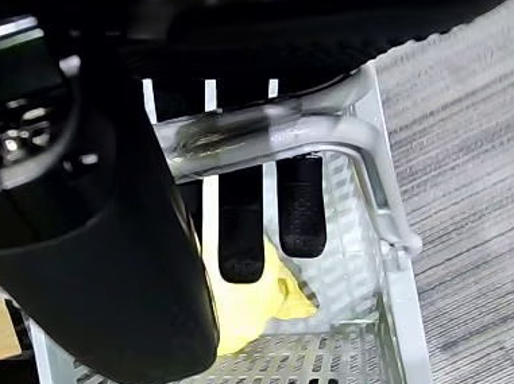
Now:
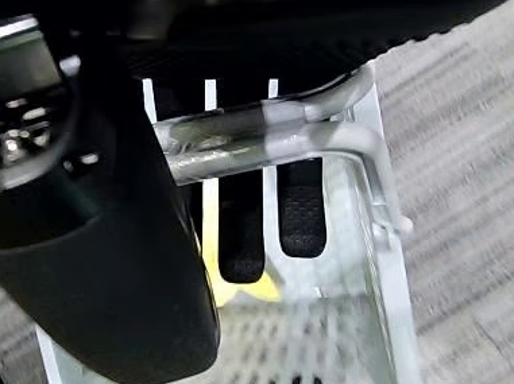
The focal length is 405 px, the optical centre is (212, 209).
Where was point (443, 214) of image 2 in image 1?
[477, 235]
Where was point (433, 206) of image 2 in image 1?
[468, 226]
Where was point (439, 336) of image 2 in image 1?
[462, 353]
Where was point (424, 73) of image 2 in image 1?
[470, 95]
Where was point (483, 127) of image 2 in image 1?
out of view
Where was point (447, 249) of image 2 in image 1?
[478, 270]
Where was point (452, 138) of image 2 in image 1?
[493, 161]
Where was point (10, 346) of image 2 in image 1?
hidden
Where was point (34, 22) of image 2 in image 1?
on the gripper
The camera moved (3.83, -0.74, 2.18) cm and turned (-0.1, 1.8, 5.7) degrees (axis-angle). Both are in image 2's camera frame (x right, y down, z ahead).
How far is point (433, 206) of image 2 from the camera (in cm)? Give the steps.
In image 1: (468, 226)
Lens distortion: small
With the camera's turn undone = (468, 226) rotated by (0.1, -1.8, -5.7) degrees = (451, 201)
Shift in x = 451 − 433 = 18 px
Pixels from centre = 451 − 212 = 239 px
Depth = (focal length × move right − pixels from centre × move ahead) ÷ shift = (405 × 3.83 − 239 × 2.18) ÷ 18 = (1551.15 − 521.02) ÷ 18 = 1030.13 ÷ 18 = 57.2 cm
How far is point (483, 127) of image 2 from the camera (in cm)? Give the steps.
In image 1: out of view, so can't triangulate
Depth ≈ 59.2 cm
